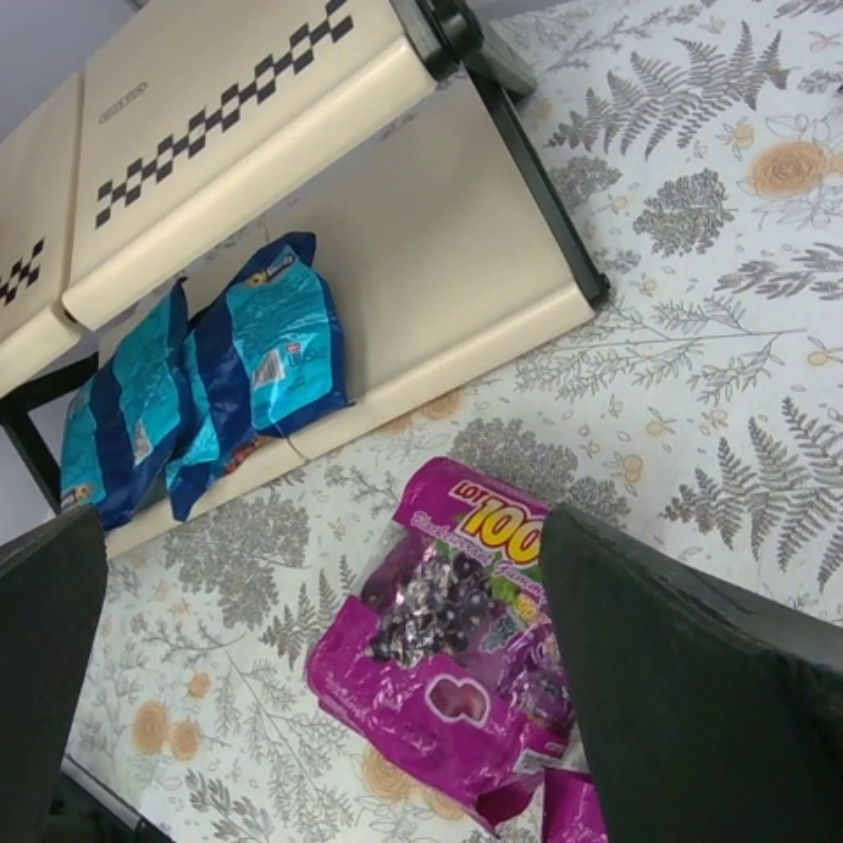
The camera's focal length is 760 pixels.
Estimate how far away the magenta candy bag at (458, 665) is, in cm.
39.2
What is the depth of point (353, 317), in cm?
57.7
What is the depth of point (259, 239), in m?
0.689
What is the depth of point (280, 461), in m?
0.575
